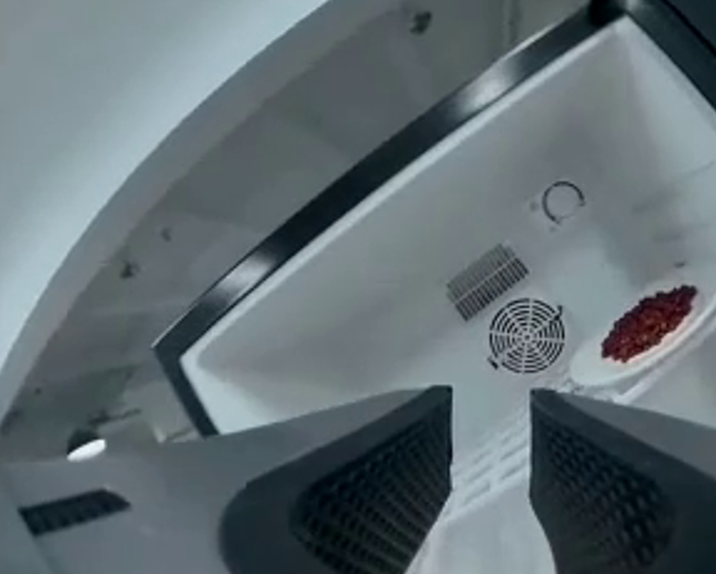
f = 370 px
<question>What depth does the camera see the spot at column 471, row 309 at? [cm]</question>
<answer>I'd say 40.1 centimetres.</answer>
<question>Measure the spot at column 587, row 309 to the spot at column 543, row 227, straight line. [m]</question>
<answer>That's roughly 0.103 metres.</answer>
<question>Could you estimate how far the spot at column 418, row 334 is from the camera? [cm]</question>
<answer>Close to 42.7 centimetres.</answer>
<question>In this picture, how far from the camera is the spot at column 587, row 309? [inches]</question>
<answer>13.7 inches from the camera.</answer>
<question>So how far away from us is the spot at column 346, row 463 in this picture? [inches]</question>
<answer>Around 3.1 inches.</answer>
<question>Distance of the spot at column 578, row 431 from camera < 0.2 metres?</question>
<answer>Yes.</answer>
